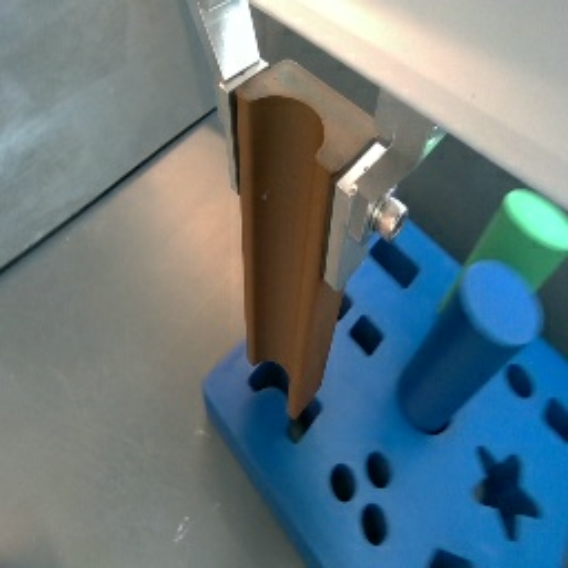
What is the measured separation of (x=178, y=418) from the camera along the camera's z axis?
292mm

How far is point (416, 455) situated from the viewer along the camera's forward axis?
24.3 cm

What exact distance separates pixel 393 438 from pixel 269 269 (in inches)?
5.65

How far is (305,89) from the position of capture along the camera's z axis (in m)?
0.128

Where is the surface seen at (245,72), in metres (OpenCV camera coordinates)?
(-0.012, -0.061, 0.131)

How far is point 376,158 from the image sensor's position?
0.362 feet

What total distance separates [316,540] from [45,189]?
1.180 ft

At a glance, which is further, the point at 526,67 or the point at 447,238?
the point at 447,238

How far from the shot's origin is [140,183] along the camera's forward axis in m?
0.409

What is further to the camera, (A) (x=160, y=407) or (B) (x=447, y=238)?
(B) (x=447, y=238)

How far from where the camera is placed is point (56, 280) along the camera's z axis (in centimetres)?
34.2

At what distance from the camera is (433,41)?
6.9 centimetres

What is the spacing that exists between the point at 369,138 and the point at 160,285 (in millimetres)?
280

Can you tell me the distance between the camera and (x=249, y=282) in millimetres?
182

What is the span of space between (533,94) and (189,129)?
448 mm

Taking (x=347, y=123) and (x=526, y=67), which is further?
(x=347, y=123)

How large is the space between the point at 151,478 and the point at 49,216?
0.775 ft

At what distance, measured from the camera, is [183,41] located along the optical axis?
0.450 meters

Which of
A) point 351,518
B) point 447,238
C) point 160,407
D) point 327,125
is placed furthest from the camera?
point 447,238

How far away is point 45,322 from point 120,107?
8.02 inches

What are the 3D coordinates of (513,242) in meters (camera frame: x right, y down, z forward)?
(0.149, -0.019, 0.216)

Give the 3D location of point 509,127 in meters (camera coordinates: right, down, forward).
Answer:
(0.044, -0.023, 0.066)

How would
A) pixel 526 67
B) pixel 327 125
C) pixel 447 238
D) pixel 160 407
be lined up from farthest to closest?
pixel 447 238 → pixel 160 407 → pixel 327 125 → pixel 526 67
